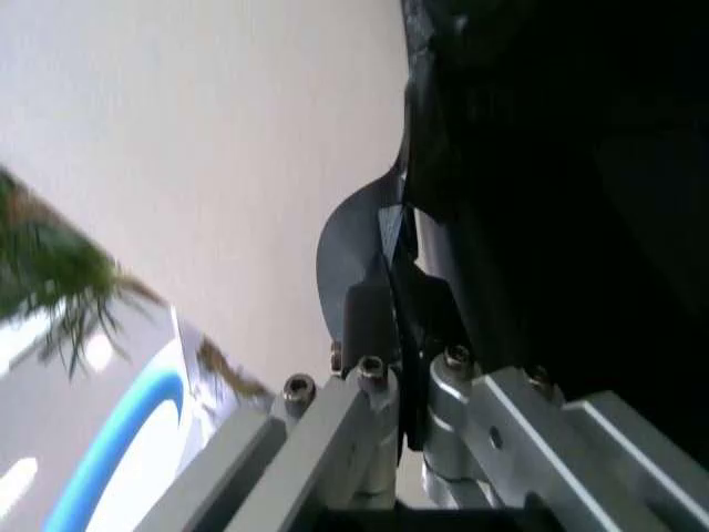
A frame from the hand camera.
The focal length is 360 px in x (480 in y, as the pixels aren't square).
is pixel column 218, row 141 closer than 30 inches to the camera Yes.
Give me the direct distance from pixel column 266, row 285 to pixel column 269, row 79. (Unit: inches) Leave out the unit. 9.3
Which one is less deep in the scene, pixel column 343, row 110 or pixel column 144, row 114? pixel column 343, row 110
pixel column 269, row 79 further from lens than pixel column 266, row 285 No.
Checking: how far is pixel column 343, row 110 from pixel column 218, row 141, in inches? Leave out the unit. 7.0
hey which is further back, pixel column 115, row 88 or pixel column 338, row 165 pixel column 115, row 88
